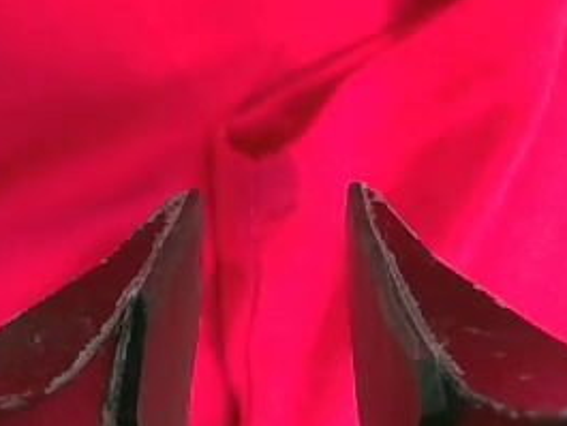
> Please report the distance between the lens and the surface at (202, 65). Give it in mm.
164 mm
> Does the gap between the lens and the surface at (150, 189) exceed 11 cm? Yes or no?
Yes
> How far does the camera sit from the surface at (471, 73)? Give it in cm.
18 cm
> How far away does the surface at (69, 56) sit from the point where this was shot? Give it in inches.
6 in
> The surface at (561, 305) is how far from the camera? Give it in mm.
226 mm
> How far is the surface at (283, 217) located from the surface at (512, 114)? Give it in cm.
6 cm
